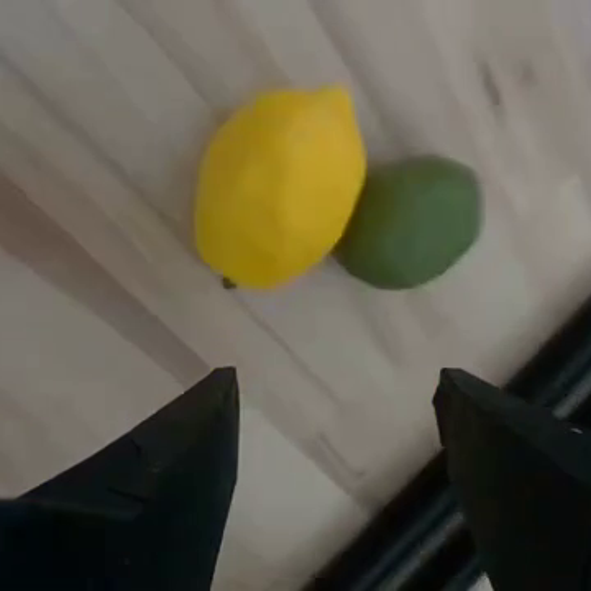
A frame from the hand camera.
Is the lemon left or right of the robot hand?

Looks like left.

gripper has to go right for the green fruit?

Yes

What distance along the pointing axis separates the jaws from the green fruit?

Approximately 8 cm.

